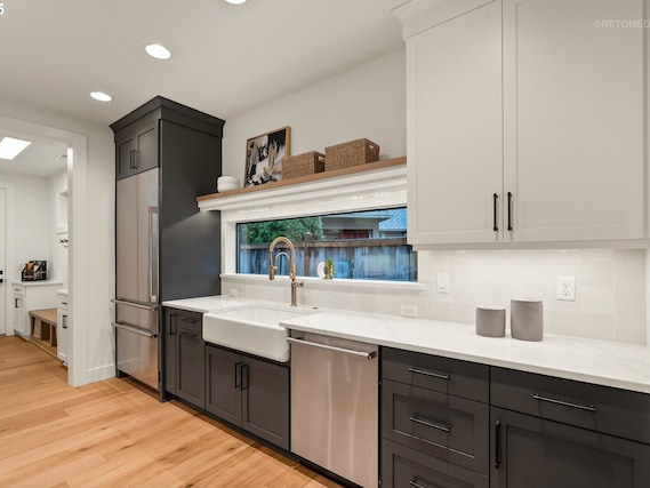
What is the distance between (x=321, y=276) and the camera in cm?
280

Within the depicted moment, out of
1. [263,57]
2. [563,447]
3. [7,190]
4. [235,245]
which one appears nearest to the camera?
[563,447]

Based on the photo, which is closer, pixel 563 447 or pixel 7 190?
pixel 563 447

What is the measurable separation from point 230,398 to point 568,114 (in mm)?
2504

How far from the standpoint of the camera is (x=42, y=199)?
6058 mm

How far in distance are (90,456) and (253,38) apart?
111 inches

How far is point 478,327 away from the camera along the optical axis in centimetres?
181

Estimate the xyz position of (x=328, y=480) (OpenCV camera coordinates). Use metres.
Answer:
(0.02, 1.32, 2.01)

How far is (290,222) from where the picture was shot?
125 inches

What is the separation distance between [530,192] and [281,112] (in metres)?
2.16

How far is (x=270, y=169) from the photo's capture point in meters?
3.11

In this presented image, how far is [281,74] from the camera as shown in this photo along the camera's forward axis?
8.74ft

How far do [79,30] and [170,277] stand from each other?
73.4 inches

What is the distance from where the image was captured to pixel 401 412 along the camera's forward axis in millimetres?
1668

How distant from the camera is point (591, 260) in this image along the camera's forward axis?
1712 millimetres

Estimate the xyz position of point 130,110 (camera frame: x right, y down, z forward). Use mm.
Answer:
(-1784, -1226, 3279)

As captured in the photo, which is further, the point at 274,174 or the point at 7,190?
the point at 7,190

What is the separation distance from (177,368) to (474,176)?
2.67 meters

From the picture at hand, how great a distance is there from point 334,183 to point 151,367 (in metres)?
2.36

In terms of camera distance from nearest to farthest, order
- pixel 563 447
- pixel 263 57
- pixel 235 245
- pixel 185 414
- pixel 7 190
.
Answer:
pixel 563 447
pixel 263 57
pixel 185 414
pixel 235 245
pixel 7 190

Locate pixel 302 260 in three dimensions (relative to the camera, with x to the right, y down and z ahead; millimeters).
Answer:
(-197, 137, 3077)

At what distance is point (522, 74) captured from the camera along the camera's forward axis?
1.58m

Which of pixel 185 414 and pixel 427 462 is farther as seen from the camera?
pixel 185 414
